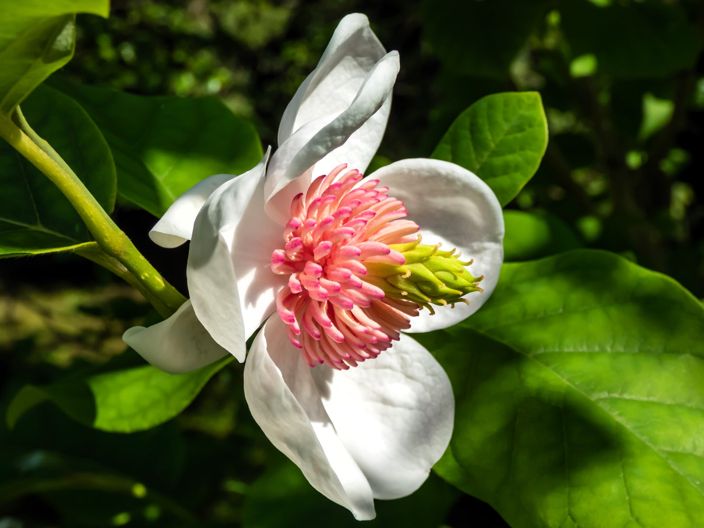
Query: Hey, how wide's the magnolia flower?
Result: About 8.3 cm
Query: How long is the pink stamen cluster?
Result: About 3.5 cm
Query: width of the green pistil cone at (x=424, y=275)?
Result: About 1.0 cm
